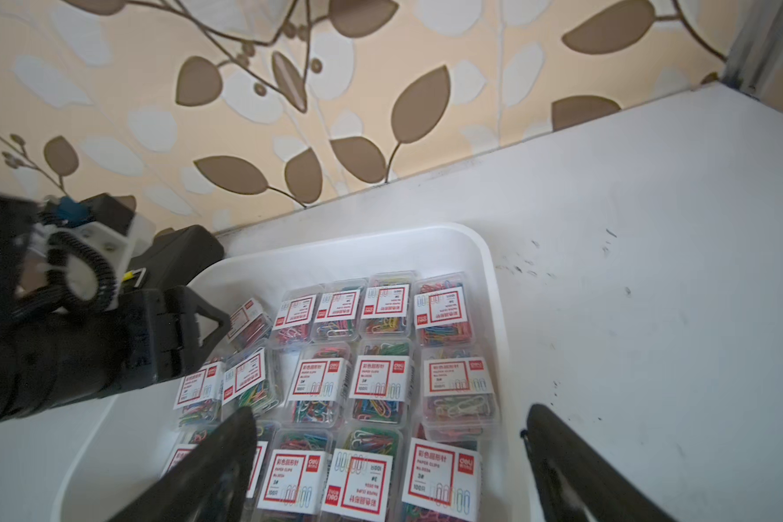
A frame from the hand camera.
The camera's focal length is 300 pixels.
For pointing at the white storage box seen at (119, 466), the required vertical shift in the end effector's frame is down.
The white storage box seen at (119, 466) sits 13.9 in from the gripper's fingertips.
